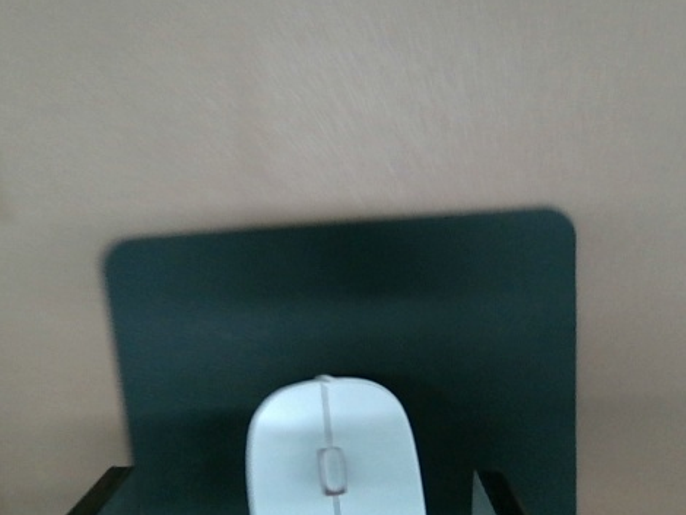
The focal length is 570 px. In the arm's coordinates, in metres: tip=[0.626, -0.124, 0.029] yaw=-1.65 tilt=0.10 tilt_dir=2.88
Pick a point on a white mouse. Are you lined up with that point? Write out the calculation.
White mouse: pixel (336, 498)
Where the gripper would land: (313, 441)
Error right in the image ≈ 0.007 m
Error up in the image ≈ -0.018 m
Image right, in the arm's axes = (cos(yaw), sin(yaw)) = (cos(-1.65), sin(-1.65)) = (-0.079, -0.997)
Image up, in the arm's axes = (-sin(yaw), cos(yaw)) = (0.997, -0.079)
Move = error right · image right + error up · image up = 0.007 · (-0.079, -0.997) + (-0.018) · (0.997, -0.079) = (-0.018, -0.006) m
Target = tip + move = (0.626, -0.124) + (-0.018, -0.006) = (0.608, -0.130) m
Distance to move = √((-0.018)² + (-0.006)²) = 0.019 m
Lined up (within 0.02 m)? 0.019 < 0.02, so yes
